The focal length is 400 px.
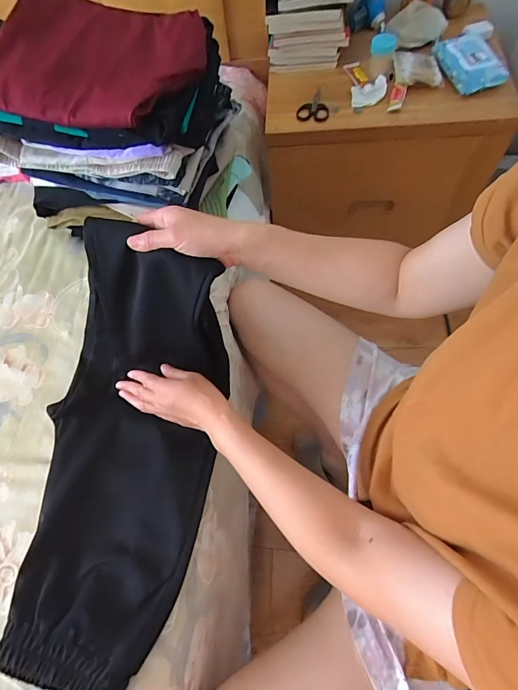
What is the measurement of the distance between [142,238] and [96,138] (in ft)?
0.657

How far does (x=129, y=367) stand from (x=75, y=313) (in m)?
0.195

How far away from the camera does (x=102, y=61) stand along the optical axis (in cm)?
51.2

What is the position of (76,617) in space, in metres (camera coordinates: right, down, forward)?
(-0.212, 0.315, 0.444)

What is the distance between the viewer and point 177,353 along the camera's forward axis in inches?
21.79

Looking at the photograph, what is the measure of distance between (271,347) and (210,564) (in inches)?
13.96

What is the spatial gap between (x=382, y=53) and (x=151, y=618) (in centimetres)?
102.5

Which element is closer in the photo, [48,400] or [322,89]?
[48,400]

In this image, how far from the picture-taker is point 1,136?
551mm

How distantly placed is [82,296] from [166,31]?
0.425 metres

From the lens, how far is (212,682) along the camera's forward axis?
536 mm

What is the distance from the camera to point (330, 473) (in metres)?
0.854

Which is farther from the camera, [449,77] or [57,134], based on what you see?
[449,77]

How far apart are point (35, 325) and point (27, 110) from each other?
0.334 m

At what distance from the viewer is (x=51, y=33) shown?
0.527m

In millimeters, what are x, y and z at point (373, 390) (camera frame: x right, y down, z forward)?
(176, 71, 619)

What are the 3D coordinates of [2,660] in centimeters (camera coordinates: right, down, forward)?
(-28.9, 35.5, 42.8)

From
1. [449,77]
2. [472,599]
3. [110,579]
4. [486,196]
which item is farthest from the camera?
[449,77]

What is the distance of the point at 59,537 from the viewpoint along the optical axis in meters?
0.488

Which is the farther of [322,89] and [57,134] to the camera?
[322,89]

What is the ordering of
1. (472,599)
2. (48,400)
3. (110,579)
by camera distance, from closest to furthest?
(472,599)
(110,579)
(48,400)

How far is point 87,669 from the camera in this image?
419mm

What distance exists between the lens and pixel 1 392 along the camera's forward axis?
2.033 ft
